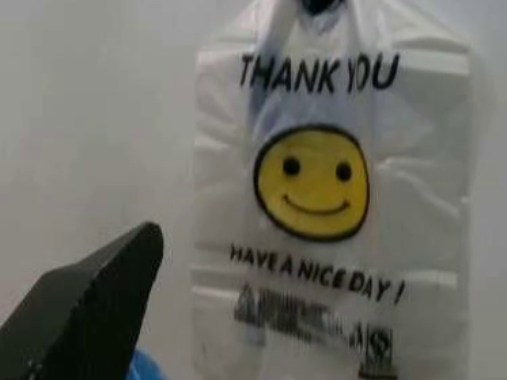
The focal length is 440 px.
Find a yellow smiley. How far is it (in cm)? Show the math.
Pixel: (310, 170)
Edge pixels: (254, 183), (369, 183)
Size in pixels = 369 - 254 = 115 px
Actual size ≈ 12.0 cm
Distance from the camera = focal length * actual size / size in pixels = 440 * 12.0 / 115 = 45.9 cm
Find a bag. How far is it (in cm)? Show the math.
Pixel: (332, 278)
Edge pixels: (195, 198), (466, 201)
Size in pixels = sqrt((466 - 195)^2 + (201 - 198)^2) = 271 px
Actual size ≈ 28.9 cm
Distance from the camera = focal length * actual size / size in pixels = 440 * 28.9 / 271 = 46.9 cm
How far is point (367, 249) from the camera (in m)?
0.421
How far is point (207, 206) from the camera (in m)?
0.500
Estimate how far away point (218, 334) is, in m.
0.512
